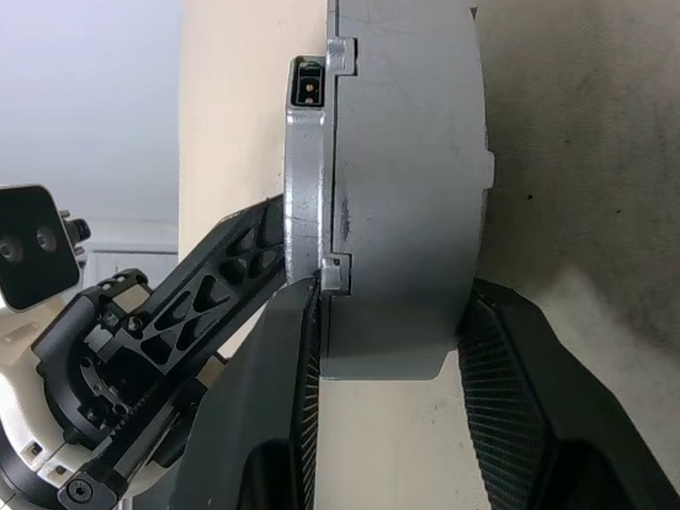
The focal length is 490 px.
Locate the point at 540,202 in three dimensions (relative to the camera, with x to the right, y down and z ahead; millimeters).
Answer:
(43, -11, 104)

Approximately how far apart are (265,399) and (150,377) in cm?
9.9

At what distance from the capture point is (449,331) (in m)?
0.09

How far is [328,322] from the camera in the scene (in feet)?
0.29

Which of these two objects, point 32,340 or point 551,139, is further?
point 32,340

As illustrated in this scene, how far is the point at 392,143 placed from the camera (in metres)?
0.08

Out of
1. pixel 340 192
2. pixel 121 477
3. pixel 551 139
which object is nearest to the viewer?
pixel 340 192

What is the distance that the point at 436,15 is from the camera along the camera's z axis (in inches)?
3.52

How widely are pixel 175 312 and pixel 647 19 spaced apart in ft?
0.43

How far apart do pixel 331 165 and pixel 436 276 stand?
0.084 feet

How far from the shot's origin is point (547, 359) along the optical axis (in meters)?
0.07

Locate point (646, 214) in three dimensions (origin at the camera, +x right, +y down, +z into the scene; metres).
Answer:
(0.054, -0.007, 0.086)

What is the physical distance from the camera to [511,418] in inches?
2.74

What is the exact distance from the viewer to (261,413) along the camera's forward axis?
0.204ft

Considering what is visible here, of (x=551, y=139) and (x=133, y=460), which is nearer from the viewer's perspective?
(x=551, y=139)

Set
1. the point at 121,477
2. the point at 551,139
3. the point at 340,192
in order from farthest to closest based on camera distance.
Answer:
the point at 121,477
the point at 551,139
the point at 340,192

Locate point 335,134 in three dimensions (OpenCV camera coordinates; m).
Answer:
(-0.001, -0.020, 0.081)

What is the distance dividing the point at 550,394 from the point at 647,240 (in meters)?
0.04

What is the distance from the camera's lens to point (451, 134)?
3.18 inches

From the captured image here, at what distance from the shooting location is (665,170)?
0.08m

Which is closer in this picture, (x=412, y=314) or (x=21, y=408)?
(x=412, y=314)
